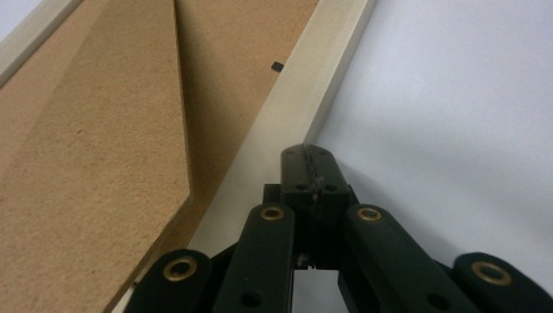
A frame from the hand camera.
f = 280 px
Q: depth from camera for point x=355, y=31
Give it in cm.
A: 14.9 centimetres or so.
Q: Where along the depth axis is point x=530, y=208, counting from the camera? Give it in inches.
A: The camera is 4.1 inches from point x=530, y=208.
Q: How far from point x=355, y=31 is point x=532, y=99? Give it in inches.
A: They're about 3.3 inches apart.
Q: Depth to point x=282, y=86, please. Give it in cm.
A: 14.5 centimetres, roughly.
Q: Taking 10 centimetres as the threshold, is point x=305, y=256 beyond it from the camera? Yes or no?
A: no
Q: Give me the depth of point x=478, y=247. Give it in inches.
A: Close to 4.0 inches.
